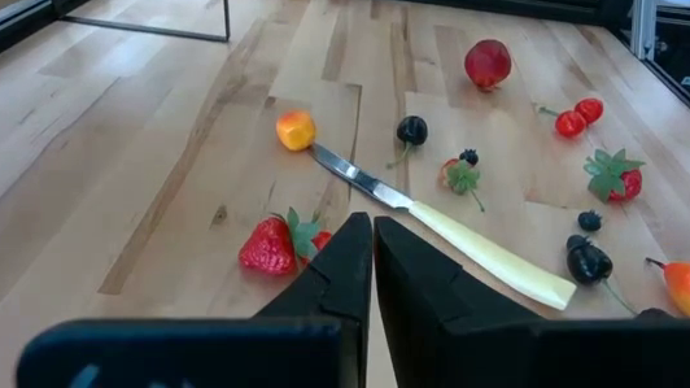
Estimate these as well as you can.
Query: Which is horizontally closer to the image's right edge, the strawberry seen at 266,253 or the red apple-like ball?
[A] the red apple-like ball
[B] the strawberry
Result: [A] the red apple-like ball
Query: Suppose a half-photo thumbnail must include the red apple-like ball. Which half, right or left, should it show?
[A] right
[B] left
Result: [A] right
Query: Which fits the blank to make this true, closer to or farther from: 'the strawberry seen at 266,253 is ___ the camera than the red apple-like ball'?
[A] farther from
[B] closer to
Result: [B] closer to
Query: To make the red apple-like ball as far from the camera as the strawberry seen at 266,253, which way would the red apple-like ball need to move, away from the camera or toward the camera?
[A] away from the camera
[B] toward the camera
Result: [B] toward the camera
